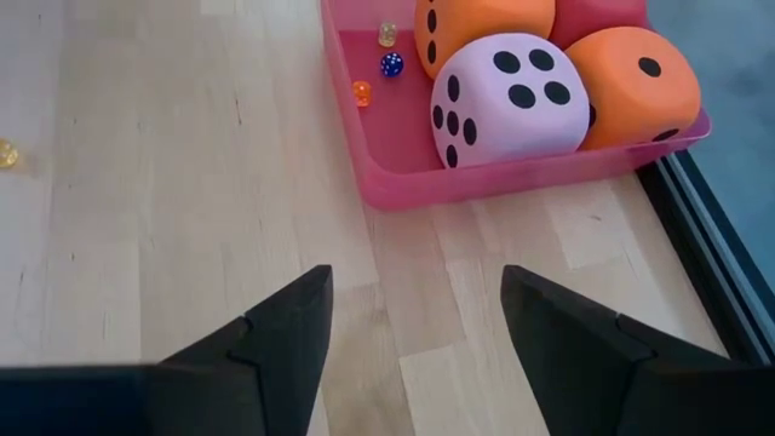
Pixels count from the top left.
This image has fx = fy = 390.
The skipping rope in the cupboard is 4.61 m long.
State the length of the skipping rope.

4.61 m

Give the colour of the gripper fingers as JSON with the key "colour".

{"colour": "black"}

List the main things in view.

Tray, large foam dice, small dice, wooden surface, gripper fingers

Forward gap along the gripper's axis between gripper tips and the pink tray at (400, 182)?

Around 12.9 cm

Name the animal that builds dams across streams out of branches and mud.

The beaver

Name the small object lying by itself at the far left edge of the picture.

It is a small, shiny, yellowish translucent object, possibly a die.

